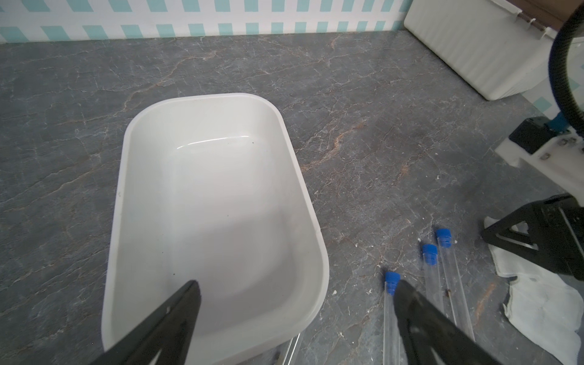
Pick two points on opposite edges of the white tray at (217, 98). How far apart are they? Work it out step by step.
Physical size ≈ 17.2 cm
Edges: (113, 217), (324, 241)
Size in the image = sqrt((324 - 113)^2 + (241 - 217)^2) = 212 px
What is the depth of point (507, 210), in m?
0.309
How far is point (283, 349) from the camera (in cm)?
19.0
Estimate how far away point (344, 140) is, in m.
0.330
